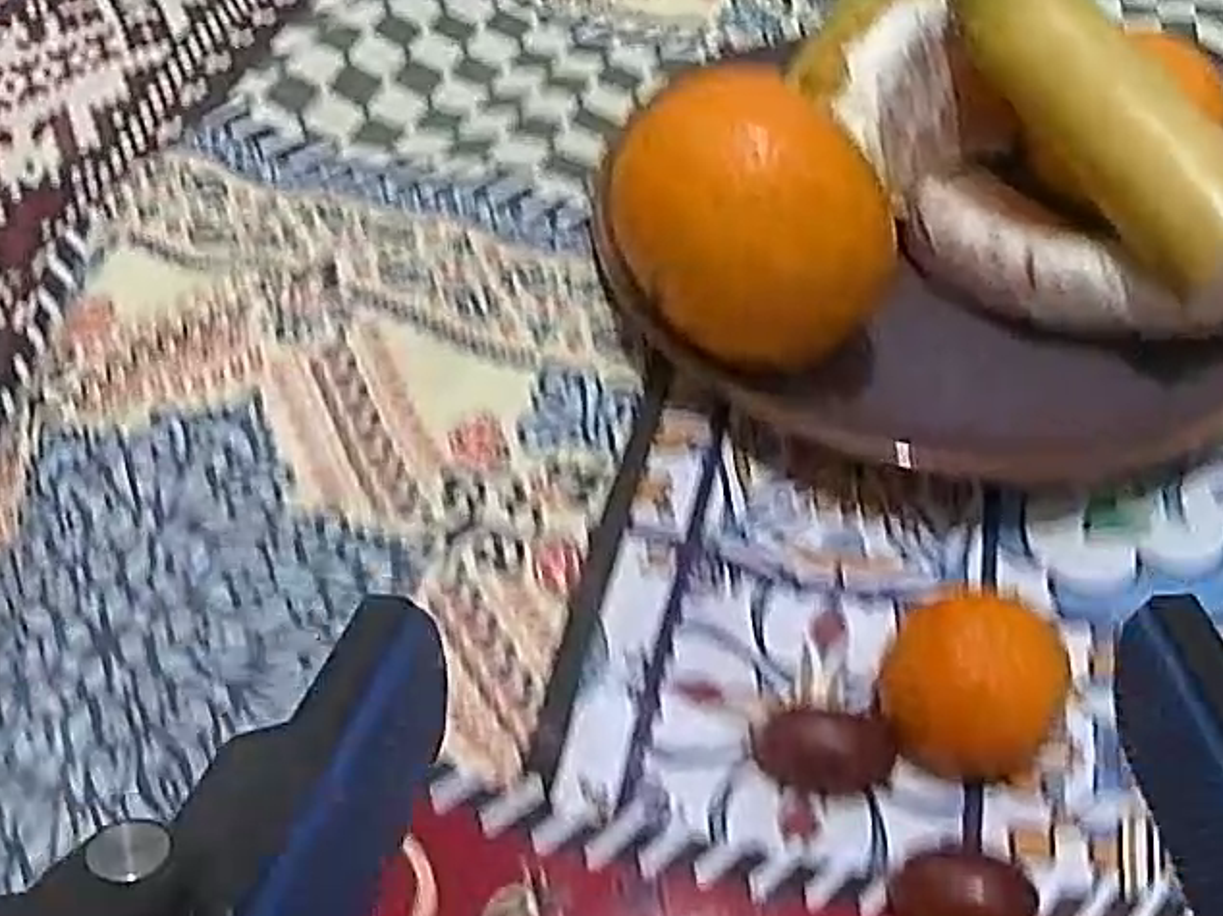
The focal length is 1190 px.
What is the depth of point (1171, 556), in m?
0.255
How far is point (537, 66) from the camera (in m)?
0.372
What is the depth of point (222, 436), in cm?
24.3
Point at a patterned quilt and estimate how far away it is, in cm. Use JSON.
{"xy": [178, 307], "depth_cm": 26.2}
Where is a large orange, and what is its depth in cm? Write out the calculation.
Position in the image: (745, 211)
Edge pixels: (648, 105), (849, 334)
Size in pixels = √((849 − 648)² + (334 − 105)²) = 305 px
Actual size ≈ 6.5 cm
Distance from the camera = focal length × actual size ÷ size in pixels = 1190 × 6.5 ÷ 305 = 25.4 cm
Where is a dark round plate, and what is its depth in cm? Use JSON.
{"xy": [938, 384], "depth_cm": 28.8}
